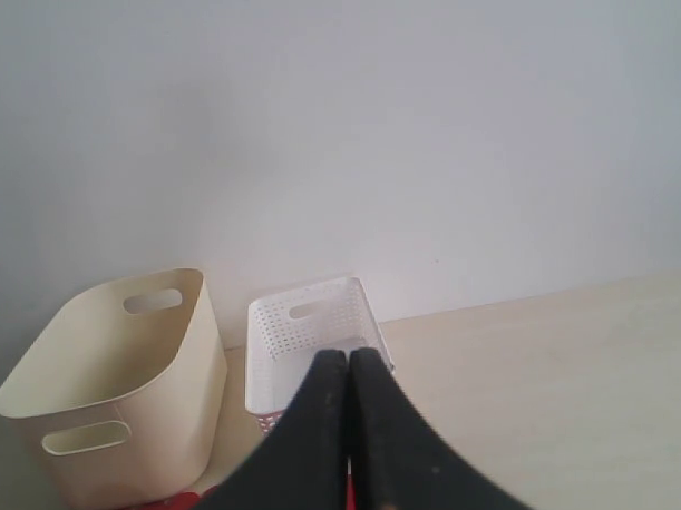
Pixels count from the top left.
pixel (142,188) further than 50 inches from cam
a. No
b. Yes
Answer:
a
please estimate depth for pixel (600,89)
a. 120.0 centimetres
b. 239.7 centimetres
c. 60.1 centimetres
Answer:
c
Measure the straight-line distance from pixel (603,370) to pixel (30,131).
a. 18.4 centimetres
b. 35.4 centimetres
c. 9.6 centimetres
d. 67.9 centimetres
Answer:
d
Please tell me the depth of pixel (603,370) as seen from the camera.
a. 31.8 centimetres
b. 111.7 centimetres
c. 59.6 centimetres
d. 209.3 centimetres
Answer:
c
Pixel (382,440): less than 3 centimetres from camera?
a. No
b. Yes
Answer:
a
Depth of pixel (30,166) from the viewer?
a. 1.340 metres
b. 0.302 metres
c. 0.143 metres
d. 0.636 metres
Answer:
d
